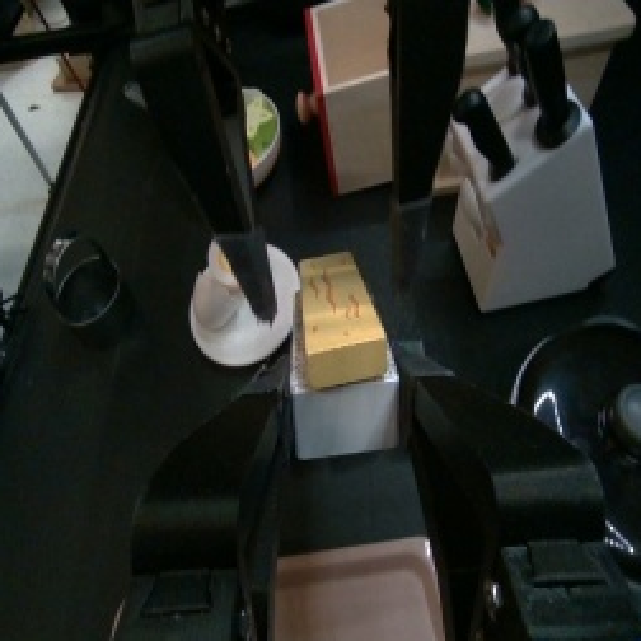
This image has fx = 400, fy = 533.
Guess how far the small white plate at [240, 347] is from the lens.
(A) 55.7 centimeters
(B) 17.7 centimeters
(C) 98.7 centimeters
(D) 31.4 centimeters
-> (D) 31.4 centimeters
Which object, the surface at [72, 476] or the surface at [69, 334], has more distance to the camera?
(A) the surface at [69, 334]
(B) the surface at [72, 476]
-> (A) the surface at [69, 334]
Compare the depth of the surface at [6, 418] and the surface at [11, 237]; which is closer to the camera?
(A) the surface at [6, 418]
(B) the surface at [11, 237]
-> (A) the surface at [6, 418]
Find the distance between the surface at [72, 492] and the camera.
(A) 52.1 centimeters
(B) 28.0 centimeters
-> (B) 28.0 centimeters
